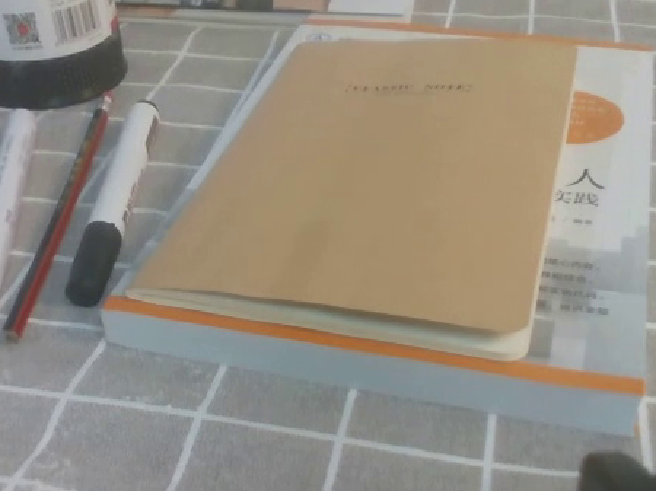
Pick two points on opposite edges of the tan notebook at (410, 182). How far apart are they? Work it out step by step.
Actual span ≈ 13.5 cm
Edges: (226, 153), (550, 204)
Apparent span = √((550 − 226)² + (204 − 153)²) = 328 px
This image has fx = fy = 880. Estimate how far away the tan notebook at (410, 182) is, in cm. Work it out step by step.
Distance from the camera = focal length × actual span / apparent span = 880 × 13.5 / 328 = 36.2 cm
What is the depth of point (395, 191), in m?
0.340
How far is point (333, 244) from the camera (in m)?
0.318
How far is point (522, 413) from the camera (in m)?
0.290
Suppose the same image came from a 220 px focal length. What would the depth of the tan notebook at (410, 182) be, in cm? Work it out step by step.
Distance from the camera = focal length × actual span / apparent span = 220 × 13.5 / 328 = 9.1 cm
